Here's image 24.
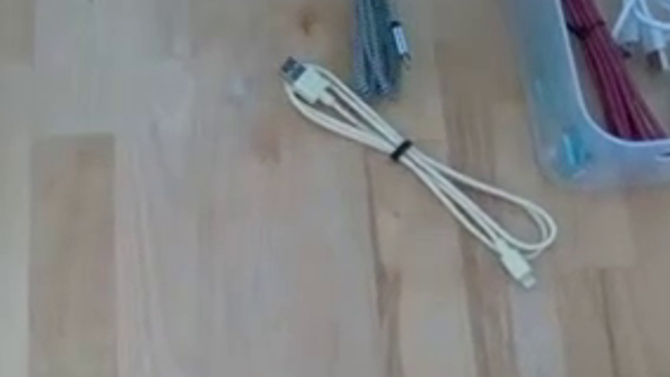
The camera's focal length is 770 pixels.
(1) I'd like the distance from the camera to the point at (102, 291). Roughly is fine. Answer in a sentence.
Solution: The z-distance from the camera to the point at (102, 291) is 40 cm.
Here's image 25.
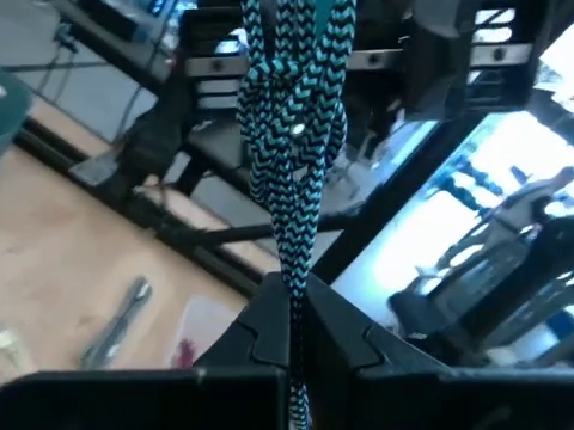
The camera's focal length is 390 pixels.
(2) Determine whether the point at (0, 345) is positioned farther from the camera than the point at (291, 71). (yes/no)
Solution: yes
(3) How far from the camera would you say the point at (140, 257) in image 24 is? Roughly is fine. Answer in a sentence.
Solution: Measured from the camera, the point at (140, 257) in image 24 is 41 cm away.
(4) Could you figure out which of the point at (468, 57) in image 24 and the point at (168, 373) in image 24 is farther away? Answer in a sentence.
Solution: Comparing the point at (468, 57) in image 24 with the point at (168, 373) in image 24, the object at greater depth is the point at (468, 57) in image 24.
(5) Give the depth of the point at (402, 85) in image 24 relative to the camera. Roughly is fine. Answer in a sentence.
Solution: Looking through the camera, the point at (402, 85) in image 24 is about 45 cm away.
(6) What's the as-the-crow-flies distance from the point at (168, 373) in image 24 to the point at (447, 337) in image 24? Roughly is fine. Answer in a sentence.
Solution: A straight line from the point at (168, 373) in image 24 to the point at (447, 337) in image 24 would be 15 cm long.
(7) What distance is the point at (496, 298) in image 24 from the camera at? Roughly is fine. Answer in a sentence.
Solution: Looking through the camera, the point at (496, 298) in image 24 is about 41 cm away.
